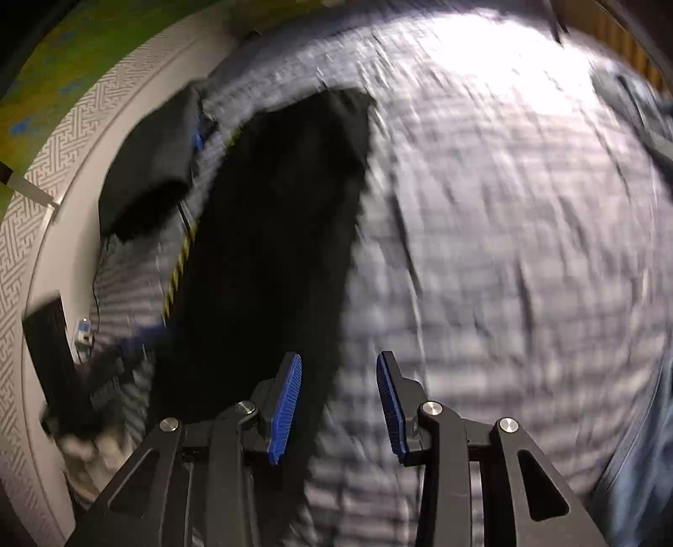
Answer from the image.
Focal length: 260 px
Question: What's the distance from my viewpoint to the spot at pixel (528, 309)? A rough figure will do. Say it as you would aloud.
Answer: Thirteen centimetres

Question: Estimate the distance between the camera and the spot at pixel (475, 478). A rough figure will do. Say it as you would aloud.
Answer: Eleven centimetres

Question: The spot at pixel (259, 270) — depth? A rough figure will do. Say it as you would aloud.
Answer: Twenty centimetres

